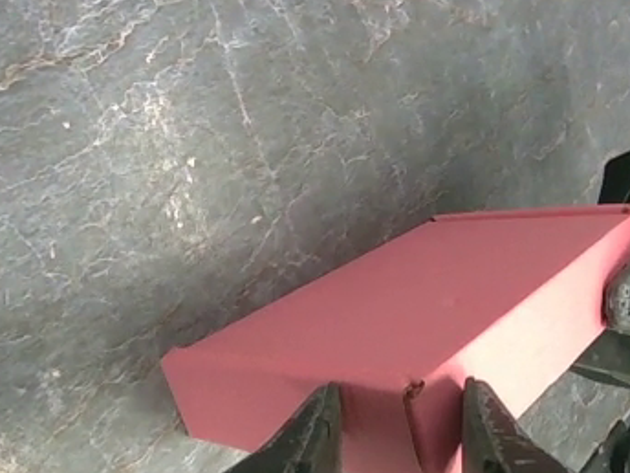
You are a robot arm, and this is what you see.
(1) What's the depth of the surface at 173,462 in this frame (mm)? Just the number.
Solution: 191
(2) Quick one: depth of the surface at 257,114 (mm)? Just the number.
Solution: 214
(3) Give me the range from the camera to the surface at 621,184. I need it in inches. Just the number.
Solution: 11.3
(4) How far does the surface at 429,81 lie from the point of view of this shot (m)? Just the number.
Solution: 0.272
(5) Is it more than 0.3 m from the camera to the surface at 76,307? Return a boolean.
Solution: False
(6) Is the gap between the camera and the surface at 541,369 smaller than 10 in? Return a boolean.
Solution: True
